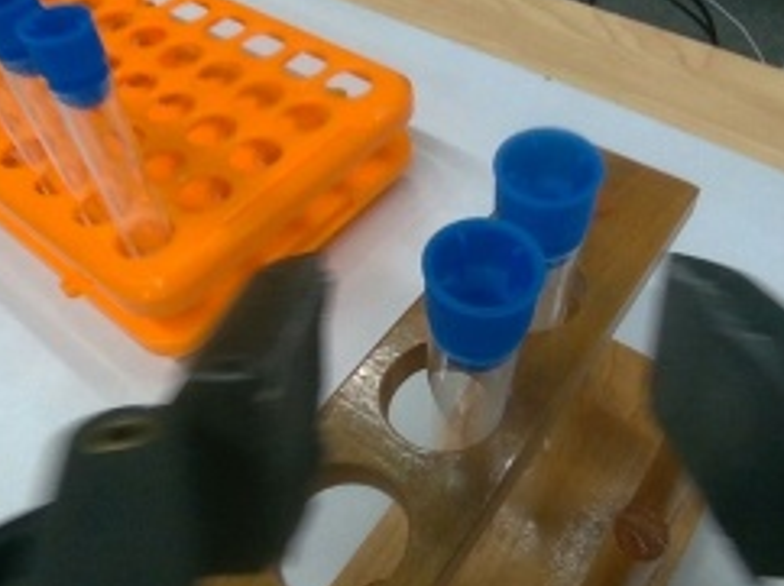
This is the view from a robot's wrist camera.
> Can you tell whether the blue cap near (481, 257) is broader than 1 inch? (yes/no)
No.
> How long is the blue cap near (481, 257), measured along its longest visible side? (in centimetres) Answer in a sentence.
At full length, the blue cap near (481, 257) measures close to 2.1 centimetres.
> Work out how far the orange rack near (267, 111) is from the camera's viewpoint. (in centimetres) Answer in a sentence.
The orange rack near (267, 111) appears at a camera distance of 24.2 centimetres.
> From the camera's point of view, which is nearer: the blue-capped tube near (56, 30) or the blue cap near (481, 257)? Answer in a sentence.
Measured from the camera, the closer of the blue-capped tube near (56, 30) and the blue cap near (481, 257) is the blue cap.
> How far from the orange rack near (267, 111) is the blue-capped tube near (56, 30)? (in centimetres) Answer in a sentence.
In the real scene, the blue-capped tube near (56, 30) and the orange rack near (267, 111) are separated by 9.1 centimetres, point to point.
